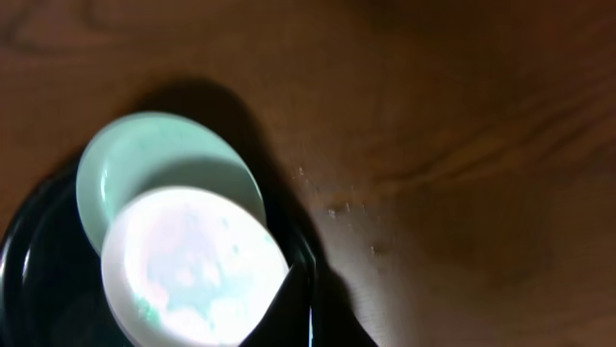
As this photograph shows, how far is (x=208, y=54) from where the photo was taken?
0.30 m

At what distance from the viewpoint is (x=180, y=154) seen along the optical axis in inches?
11.57

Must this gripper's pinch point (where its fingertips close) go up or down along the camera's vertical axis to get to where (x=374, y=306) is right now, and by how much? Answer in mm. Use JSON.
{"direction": "down", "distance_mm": 102}

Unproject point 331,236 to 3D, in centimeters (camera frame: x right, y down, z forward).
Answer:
(2.6, 6.4, 31.4)

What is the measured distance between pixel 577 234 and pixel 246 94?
1.118 ft

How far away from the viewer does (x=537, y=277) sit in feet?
0.99

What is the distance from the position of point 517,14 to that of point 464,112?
0.09 m

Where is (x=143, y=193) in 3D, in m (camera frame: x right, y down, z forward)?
(-0.158, 0.021, 0.305)

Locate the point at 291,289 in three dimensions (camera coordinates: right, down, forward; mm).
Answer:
(-3, 28, 74)

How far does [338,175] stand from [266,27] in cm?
15.5

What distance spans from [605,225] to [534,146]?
0.329ft

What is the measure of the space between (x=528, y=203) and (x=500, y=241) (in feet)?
0.14

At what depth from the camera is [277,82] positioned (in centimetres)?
29.7

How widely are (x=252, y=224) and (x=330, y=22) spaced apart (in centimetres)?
20.0

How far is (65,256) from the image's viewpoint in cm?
33.3

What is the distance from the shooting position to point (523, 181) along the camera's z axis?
291 millimetres

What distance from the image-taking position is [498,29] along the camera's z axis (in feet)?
0.90

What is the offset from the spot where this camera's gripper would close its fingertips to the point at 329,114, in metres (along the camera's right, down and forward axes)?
(0.023, -0.090, 0.202)

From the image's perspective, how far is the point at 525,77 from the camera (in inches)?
10.96

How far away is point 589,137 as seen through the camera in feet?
0.92

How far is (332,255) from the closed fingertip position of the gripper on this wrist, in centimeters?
22.8

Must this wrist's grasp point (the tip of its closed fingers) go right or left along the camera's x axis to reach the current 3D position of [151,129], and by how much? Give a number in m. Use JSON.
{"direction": "left", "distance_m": 0.141}
